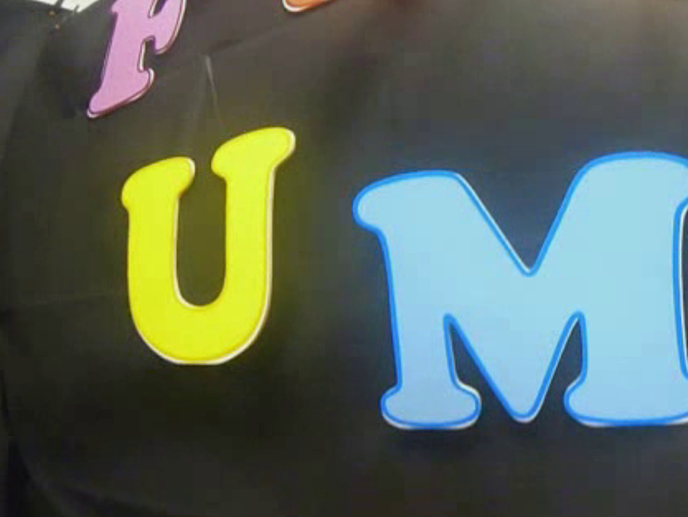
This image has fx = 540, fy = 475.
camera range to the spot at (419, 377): 51 centimetres.
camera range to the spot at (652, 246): 41 centimetres.
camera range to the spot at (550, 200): 46 centimetres.
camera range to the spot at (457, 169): 51 centimetres.
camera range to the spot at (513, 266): 47 centimetres.
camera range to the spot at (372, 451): 53 centimetres.
